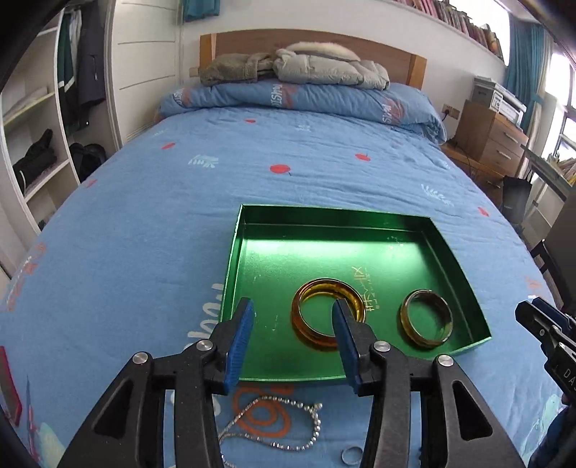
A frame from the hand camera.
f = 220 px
> What's the distance from my viewpoint to the spot at (211, 98)? I need it in centimetres. Answer in a sentence.
I'd estimate 87.4 cm.
> Find the green tray and give the pixel. If something is missing from the image, reply missing.
(252, 230)
> What distance separates the folded duvet at (299, 97) from the camera? I need it in centimetres. Tell me briefly. If something is missing from the image, reply missing.
87.6 cm.
> What's the distance from my viewpoint to the spot at (355, 203)? I need it in centimetres. Tell me briefly.
38.7 cm.
